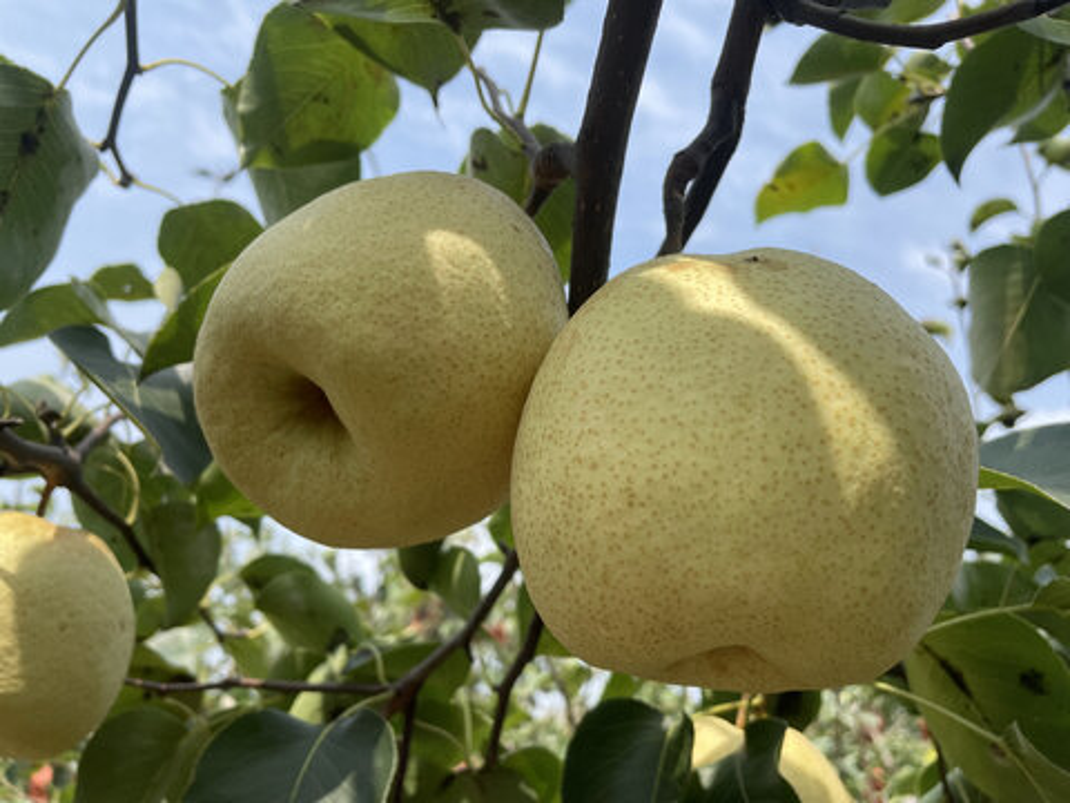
> When you look at this picture and think about how far things are from the camera, which would you say is nearer, the dark branch at column 253, row 685 or the spot at pixel column 239, row 389?
spot at pixel column 239, row 389
> Which lies at a shorter distance from the camera: the green leaf at column 143, row 398 or the spot at pixel column 560, row 424?
spot at pixel column 560, row 424
> distance the green leaf at column 143, row 398 and the dark branch at column 253, row 685
Give it in centimetres. Leave out the unit.
11.2
> What depth would a depth sensor at the camera report for the yellow-green pear at column 741, row 473, in centimetres? Leave out the unit.
34.5
